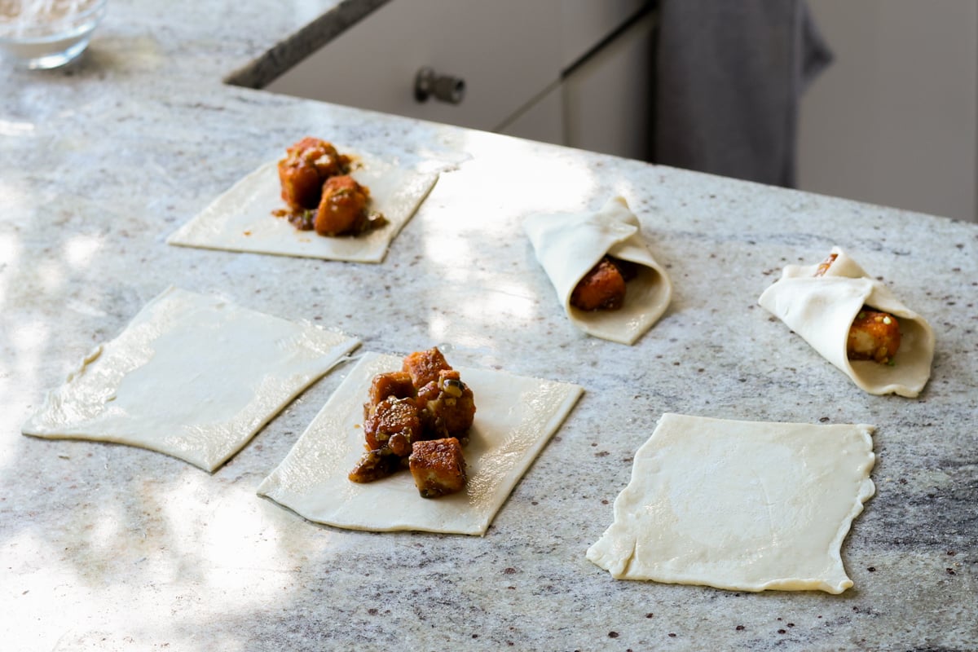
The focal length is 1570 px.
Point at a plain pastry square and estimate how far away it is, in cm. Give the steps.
Pixel: (190, 378)
Endpoints: (23, 428), (357, 340)
Apparent size = sqrt((357 - 23)^2 + (428 - 340)^2) = 345 px
Actual size ≈ 15.5 cm
Distance from the camera = focal length * actual size / apparent size = 1570 * 15.5 / 345 = 70.5 cm
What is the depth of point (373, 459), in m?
0.647
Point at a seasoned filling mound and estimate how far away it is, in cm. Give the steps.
Pixel: (417, 425)
Endpoints: (421, 495), (429, 349)
Apparent size = sqrt((429 - 421)^2 + (495 - 349)^2) = 146 px
Actual size ≈ 6.1 cm
Distance from the camera = focal length * actual size / apparent size = 1570 * 6.1 / 146 = 65.6 cm
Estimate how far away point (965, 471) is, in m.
0.628
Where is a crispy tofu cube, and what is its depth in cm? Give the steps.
Pixel: (437, 467)
Endpoints: (434, 439), (441, 495)
Apparent size = sqrt((441 - 434)^2 + (495 - 439)^2) = 56 px
Actual size ≈ 2.3 cm
Distance from the camera = focal length * actual size / apparent size = 1570 * 2.3 / 56 = 64.5 cm
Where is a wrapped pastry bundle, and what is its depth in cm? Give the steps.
Pixel: (854, 323)
Endpoints: (781, 273), (928, 376)
Apparent size = sqrt((928 - 781)^2 + (376 - 273)^2) = 179 px
Actual size ≈ 7.9 cm
Distance from the camera = focal length * actual size / apparent size = 1570 * 7.9 / 179 = 69.3 cm
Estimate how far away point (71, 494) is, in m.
0.651
